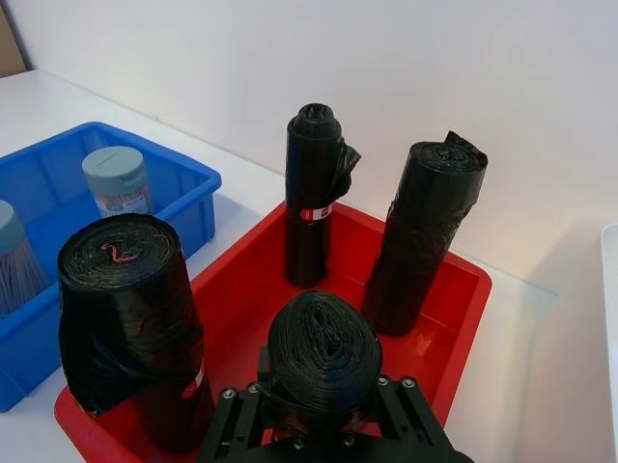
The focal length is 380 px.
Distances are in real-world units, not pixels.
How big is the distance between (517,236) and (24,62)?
2.618ft

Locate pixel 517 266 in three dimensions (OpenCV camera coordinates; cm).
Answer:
(21.1, 3.5, 37.8)

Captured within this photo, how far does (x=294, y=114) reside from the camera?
0.42 metres

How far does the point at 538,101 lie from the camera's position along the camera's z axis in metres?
0.29

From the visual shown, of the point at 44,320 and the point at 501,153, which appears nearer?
the point at 44,320

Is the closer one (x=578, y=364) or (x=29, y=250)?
(x=578, y=364)

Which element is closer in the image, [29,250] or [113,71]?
[29,250]

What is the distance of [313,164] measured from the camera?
26.0cm

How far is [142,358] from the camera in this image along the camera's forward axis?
16.2cm

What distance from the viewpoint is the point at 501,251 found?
0.38 meters

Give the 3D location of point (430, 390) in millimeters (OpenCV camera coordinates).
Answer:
(92, 118, 283)

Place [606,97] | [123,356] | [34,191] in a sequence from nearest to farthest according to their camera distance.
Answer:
[123,356], [606,97], [34,191]

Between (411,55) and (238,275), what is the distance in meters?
0.23

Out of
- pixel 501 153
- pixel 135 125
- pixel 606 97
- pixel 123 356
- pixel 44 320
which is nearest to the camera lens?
pixel 123 356

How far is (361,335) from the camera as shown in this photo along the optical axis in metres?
0.12

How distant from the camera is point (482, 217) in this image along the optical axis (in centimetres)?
37.0

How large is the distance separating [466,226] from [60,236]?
0.40m

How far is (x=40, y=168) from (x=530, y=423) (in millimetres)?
465

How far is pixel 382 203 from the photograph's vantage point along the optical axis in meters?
0.42

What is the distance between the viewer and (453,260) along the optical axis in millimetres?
296

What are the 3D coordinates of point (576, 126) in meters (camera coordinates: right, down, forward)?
(0.206, -0.080, 0.287)

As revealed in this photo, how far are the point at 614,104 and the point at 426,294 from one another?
190mm

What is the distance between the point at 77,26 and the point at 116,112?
0.12 metres
